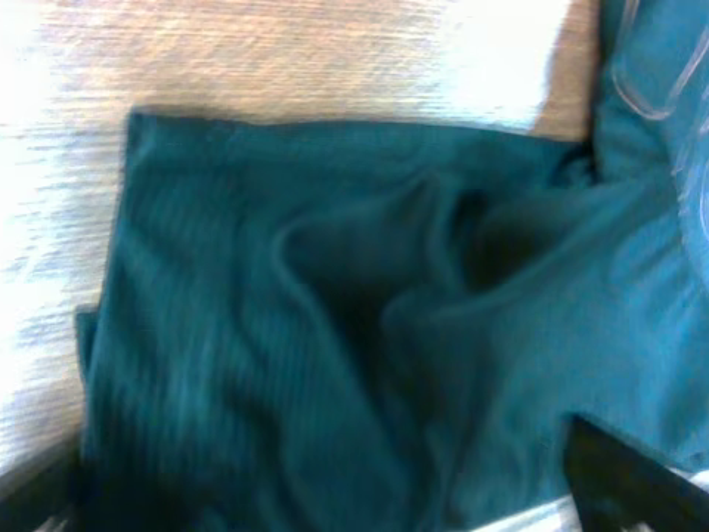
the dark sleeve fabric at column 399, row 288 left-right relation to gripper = Right
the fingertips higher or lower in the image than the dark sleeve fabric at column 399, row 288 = Lower
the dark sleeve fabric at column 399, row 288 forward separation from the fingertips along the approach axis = 4 centimeters
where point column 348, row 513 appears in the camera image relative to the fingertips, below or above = Below
